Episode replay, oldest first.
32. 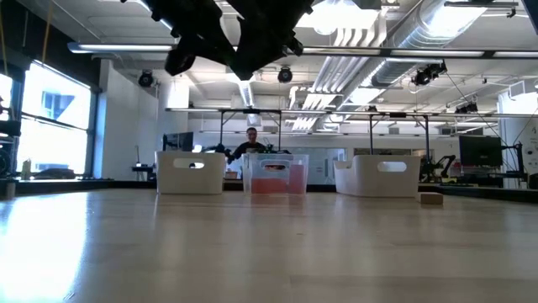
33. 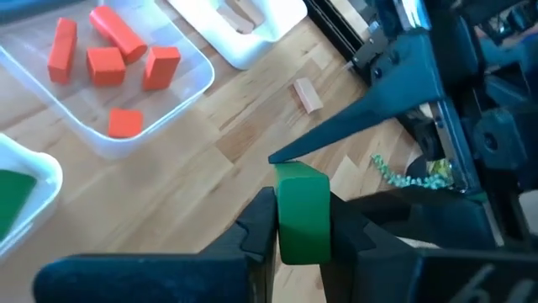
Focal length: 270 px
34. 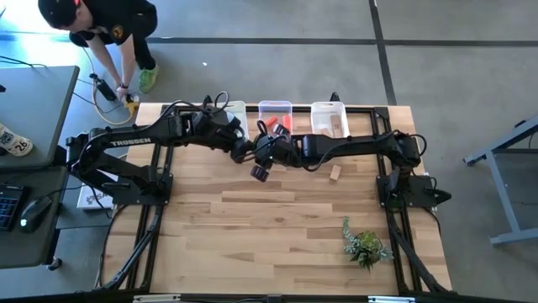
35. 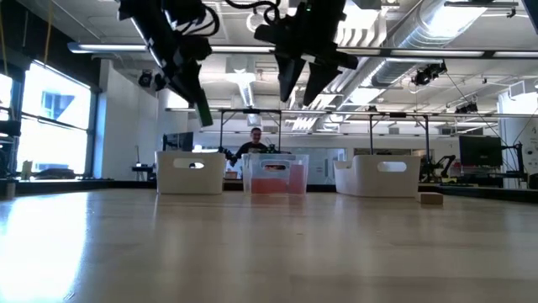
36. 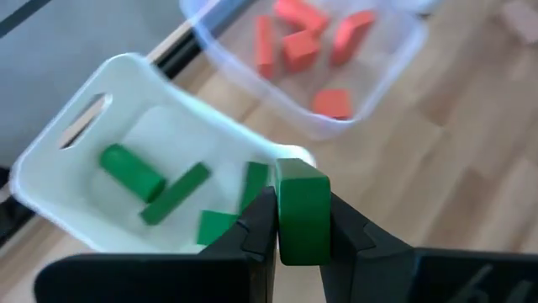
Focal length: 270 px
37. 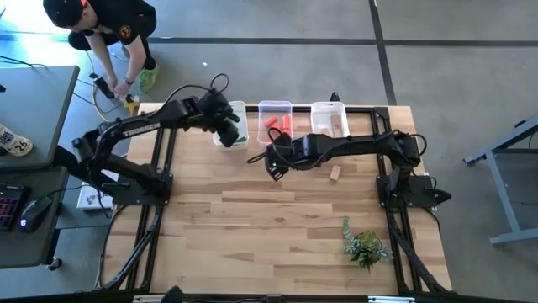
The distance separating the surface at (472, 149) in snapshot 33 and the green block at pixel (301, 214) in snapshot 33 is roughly 9.4 centimetres.
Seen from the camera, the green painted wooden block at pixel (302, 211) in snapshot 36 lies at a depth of 7.8 centimetres.
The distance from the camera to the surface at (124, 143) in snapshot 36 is 28.5 centimetres.
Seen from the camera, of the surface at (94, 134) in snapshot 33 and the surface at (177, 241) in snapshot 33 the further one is the surface at (177, 241) in snapshot 33.
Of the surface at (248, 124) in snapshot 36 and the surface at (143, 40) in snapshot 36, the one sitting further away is the surface at (143, 40) in snapshot 36.
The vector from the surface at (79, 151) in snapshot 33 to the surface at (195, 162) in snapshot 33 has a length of 12.0 centimetres.
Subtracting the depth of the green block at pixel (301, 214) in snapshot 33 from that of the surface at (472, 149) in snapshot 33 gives 4.3 centimetres.
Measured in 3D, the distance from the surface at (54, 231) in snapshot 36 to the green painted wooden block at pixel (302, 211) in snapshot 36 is 29.5 centimetres.
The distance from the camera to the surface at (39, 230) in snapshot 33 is 24.2 centimetres.
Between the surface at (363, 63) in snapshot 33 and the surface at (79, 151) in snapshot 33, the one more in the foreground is the surface at (79, 151) in snapshot 33.
